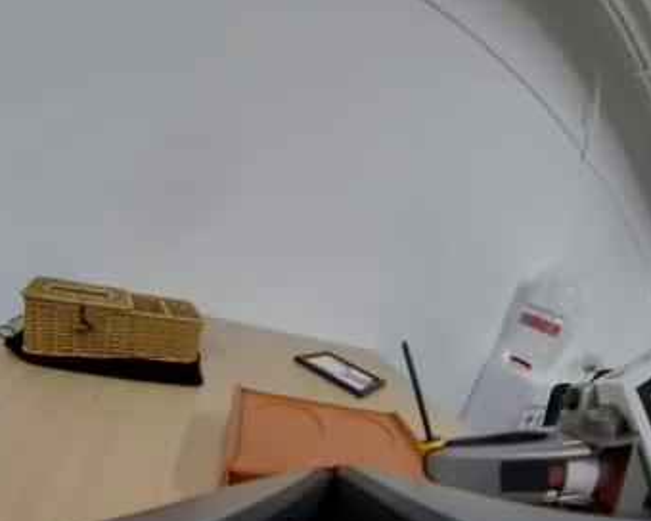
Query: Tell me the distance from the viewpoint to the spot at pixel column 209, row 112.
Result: 31.5 inches
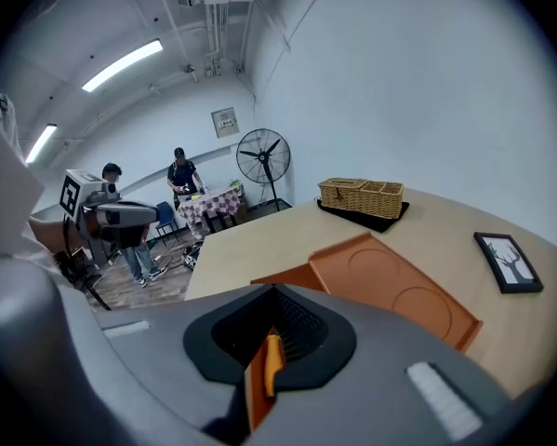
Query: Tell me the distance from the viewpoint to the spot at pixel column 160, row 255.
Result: 83.2 inches
